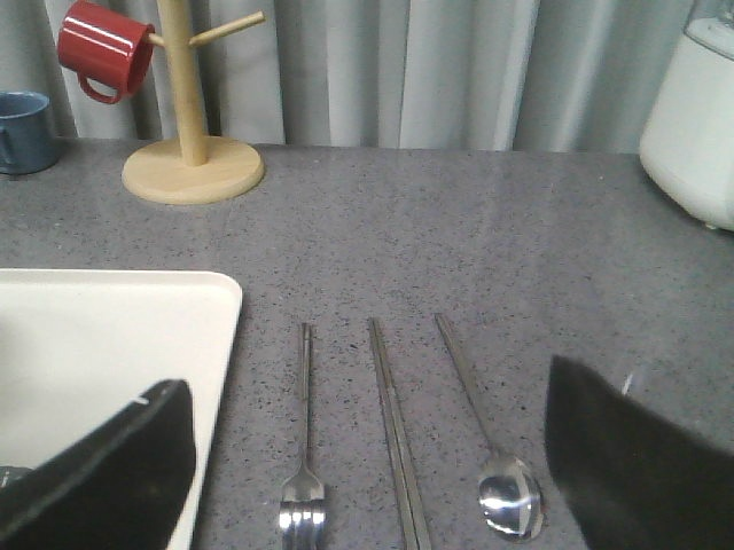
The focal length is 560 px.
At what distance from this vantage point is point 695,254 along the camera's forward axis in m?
0.540

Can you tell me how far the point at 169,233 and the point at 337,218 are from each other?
0.528 feet

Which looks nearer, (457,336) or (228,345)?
(228,345)

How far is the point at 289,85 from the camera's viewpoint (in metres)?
0.676

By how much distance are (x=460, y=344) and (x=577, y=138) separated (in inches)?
16.27

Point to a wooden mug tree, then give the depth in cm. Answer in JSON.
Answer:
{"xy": [189, 160], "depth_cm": 61.6}

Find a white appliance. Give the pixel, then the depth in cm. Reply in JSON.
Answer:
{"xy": [694, 115], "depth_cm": 54.0}

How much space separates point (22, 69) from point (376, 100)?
0.406 m

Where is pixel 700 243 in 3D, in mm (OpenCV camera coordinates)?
(328, -18, 556)

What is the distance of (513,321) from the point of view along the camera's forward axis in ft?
1.475

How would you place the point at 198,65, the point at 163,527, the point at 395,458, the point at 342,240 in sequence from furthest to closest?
the point at 198,65 → the point at 342,240 → the point at 395,458 → the point at 163,527

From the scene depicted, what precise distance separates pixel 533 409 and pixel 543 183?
1.124 feet

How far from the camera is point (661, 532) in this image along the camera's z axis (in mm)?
75

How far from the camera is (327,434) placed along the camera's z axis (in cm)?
35.4

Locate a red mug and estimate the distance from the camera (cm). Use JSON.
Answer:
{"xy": [104, 52], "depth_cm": 52.0}

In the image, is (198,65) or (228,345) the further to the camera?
(198,65)

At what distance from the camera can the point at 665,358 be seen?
0.424m

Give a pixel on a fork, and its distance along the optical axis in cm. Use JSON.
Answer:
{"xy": [304, 460], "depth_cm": 33.2}

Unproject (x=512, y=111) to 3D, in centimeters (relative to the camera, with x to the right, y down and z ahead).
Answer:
(18.1, -18.3, 69.1)

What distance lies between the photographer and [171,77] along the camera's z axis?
1.852 feet

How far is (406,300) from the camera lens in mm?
465

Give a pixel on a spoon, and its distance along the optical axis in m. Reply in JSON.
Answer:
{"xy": [493, 460], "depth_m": 0.344}
